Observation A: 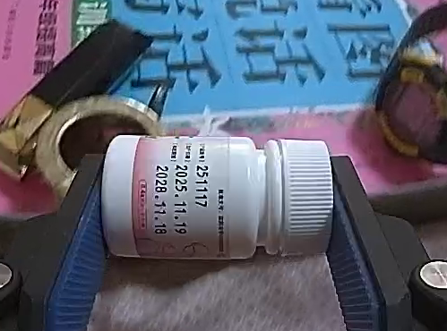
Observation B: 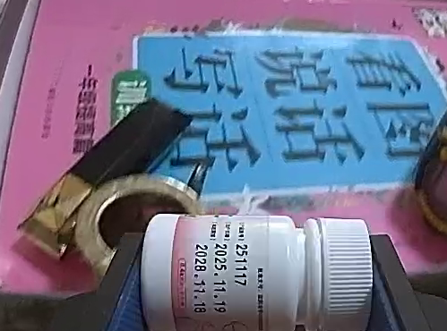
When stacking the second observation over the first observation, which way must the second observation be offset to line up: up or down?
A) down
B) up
B) up

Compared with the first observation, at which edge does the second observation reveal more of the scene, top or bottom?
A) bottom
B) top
B) top

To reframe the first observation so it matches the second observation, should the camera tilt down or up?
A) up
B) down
A) up

